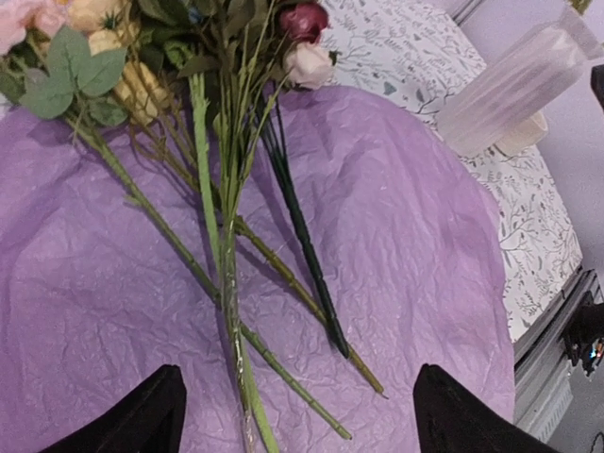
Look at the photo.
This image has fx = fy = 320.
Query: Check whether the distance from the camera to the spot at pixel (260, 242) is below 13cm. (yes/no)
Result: No
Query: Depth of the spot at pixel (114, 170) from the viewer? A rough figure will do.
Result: The estimated depth of the spot at pixel (114, 170) from the camera is 19cm.
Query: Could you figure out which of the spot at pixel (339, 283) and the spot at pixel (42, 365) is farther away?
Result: Between the spot at pixel (42, 365) and the spot at pixel (339, 283), the one that lies farther from the camera is the spot at pixel (339, 283).
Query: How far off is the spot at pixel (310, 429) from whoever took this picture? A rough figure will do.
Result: The scene depth at the spot at pixel (310, 429) is 19cm.
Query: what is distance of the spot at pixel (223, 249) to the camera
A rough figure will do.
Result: The spot at pixel (223, 249) appears at a camera distance of 19cm.
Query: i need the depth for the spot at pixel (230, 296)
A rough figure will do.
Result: In camera coordinates, the spot at pixel (230, 296) has a depth of 18cm.
